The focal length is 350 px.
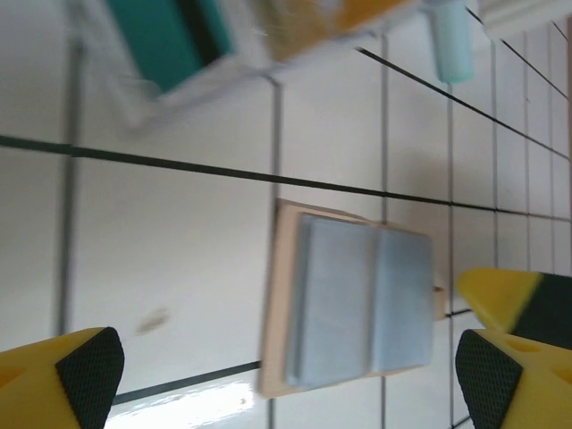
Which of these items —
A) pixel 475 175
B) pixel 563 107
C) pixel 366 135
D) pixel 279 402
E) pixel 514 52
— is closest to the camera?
pixel 279 402

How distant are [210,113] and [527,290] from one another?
0.182 metres

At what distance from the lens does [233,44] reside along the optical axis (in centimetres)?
12.1

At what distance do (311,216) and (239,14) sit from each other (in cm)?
11.8

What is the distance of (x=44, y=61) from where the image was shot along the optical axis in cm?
13.1

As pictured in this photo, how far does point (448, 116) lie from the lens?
0.323m

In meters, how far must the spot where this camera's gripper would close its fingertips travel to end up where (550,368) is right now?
0.057

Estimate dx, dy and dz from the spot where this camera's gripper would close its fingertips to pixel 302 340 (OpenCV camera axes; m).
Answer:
(0.009, 0.036, 0.107)

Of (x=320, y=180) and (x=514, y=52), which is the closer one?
(x=320, y=180)

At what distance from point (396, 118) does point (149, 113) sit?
0.189 meters

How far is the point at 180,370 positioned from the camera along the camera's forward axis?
16.0 cm

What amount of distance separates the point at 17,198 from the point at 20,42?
0.187 ft

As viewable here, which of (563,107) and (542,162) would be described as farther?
(563,107)

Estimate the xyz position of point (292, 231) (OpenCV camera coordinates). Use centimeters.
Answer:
(0.5, 0.9, 20.4)

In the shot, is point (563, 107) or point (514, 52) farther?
point (563, 107)

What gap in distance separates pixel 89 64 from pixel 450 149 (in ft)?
0.967

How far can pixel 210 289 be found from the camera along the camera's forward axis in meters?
0.171

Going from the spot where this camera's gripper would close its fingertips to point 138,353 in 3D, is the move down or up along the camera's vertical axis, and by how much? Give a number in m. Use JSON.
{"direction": "down", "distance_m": 0.024}

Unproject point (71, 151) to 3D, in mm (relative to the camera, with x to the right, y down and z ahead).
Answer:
(-83, -25, 136)

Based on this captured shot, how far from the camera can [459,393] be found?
320 mm

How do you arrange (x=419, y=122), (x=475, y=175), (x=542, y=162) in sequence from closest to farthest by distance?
(x=419, y=122) < (x=475, y=175) < (x=542, y=162)

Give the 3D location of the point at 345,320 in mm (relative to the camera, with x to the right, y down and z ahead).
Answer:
(38, 65, 220)

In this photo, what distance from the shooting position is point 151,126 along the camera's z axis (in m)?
0.156

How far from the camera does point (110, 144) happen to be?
14.5 cm

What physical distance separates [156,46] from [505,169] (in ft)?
1.331

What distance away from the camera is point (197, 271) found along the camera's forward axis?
16.7 centimetres

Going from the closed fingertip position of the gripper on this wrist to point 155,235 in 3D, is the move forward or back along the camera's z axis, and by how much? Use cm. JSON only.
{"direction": "forward", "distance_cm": 6.2}
